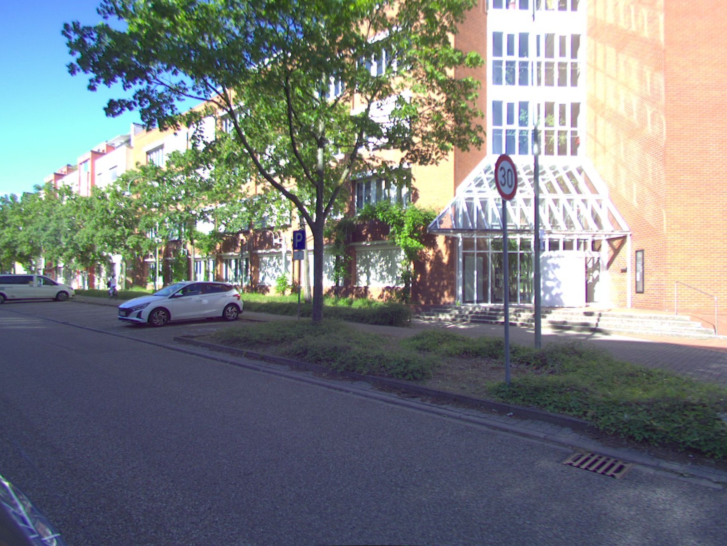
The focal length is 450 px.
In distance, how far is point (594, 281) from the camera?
68.9 ft

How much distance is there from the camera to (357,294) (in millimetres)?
24015

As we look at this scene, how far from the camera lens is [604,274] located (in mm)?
20168

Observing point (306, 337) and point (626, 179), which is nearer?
point (306, 337)

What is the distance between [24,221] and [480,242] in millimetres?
46350

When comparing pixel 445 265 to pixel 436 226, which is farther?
pixel 445 265

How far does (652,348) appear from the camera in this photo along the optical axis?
1008 centimetres

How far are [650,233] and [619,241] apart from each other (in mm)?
2002

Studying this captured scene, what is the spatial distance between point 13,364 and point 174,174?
766 inches

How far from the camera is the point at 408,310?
16111mm

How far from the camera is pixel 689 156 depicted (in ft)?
53.2

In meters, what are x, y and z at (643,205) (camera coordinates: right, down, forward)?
(10.94, -2.56, 17.49)

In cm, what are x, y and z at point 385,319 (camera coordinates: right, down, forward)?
(75, 157, 1568)

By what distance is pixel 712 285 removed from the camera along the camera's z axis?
1615cm

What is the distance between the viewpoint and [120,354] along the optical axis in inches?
376

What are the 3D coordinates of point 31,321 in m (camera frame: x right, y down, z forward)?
(-12.46, 1.79, 17.32)

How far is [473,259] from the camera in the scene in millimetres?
20781

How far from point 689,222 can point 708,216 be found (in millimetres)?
703

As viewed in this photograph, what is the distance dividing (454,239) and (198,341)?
1237 cm

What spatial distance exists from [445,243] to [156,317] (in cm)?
1191

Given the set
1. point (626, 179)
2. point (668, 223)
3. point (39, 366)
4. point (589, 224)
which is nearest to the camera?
point (39, 366)

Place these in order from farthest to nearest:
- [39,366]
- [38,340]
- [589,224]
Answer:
[589,224]
[38,340]
[39,366]
